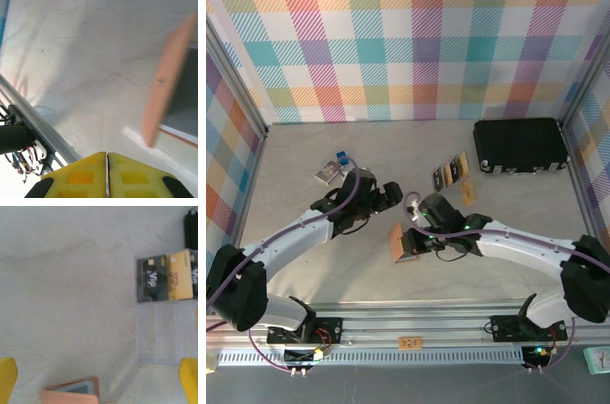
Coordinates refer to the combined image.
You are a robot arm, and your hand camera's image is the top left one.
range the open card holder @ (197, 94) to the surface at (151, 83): 5.3 cm
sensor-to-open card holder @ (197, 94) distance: 16.1 cm
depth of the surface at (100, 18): 25.0 cm
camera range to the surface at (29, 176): 38.2 cm
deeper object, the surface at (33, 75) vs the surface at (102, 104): the surface at (33, 75)
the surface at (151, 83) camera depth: 19.7 cm
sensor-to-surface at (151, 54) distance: 19.7 cm
